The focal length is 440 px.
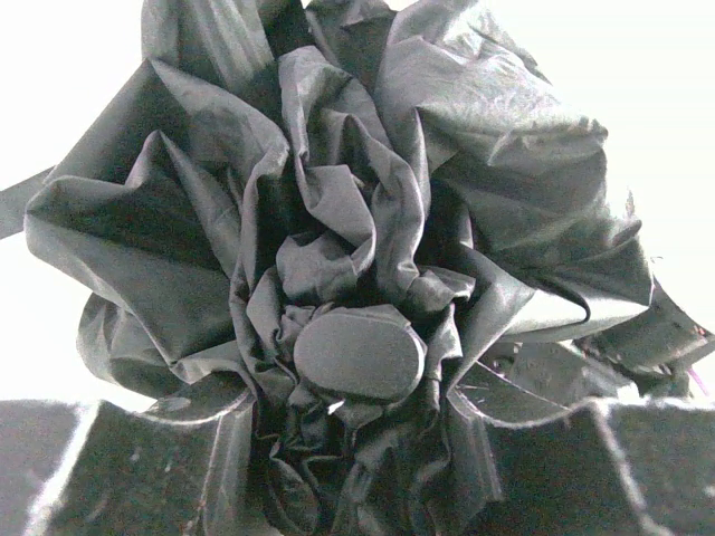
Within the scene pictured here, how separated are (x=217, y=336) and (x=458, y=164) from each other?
0.290 ft

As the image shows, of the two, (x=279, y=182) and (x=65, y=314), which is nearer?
(x=279, y=182)

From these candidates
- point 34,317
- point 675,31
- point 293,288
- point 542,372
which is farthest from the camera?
point 675,31

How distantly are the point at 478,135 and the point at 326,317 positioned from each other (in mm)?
65

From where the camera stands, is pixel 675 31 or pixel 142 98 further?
pixel 675 31

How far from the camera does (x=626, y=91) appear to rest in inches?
22.83

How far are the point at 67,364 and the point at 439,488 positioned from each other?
416 millimetres

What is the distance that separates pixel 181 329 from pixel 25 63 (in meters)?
0.592

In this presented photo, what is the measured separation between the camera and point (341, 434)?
10.0 cm

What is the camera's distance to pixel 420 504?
0.299ft

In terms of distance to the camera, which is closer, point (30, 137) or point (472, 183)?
point (472, 183)

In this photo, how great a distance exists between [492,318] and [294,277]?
0.050 m

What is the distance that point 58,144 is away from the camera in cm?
50.0

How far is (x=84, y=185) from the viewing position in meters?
0.118

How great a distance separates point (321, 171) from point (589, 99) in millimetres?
626

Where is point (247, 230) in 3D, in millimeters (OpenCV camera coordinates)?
(-29, -11, 113)

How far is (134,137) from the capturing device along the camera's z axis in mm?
131

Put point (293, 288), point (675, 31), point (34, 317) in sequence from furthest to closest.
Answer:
point (675, 31)
point (34, 317)
point (293, 288)

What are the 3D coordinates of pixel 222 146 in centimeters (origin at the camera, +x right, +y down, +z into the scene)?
(-4.0, -3.6, 12.4)

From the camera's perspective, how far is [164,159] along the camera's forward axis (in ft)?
0.419

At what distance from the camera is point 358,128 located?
118 millimetres

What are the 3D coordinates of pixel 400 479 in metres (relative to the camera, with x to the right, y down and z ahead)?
(0.008, 0.045, 0.093)

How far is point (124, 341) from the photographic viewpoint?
5.48 inches
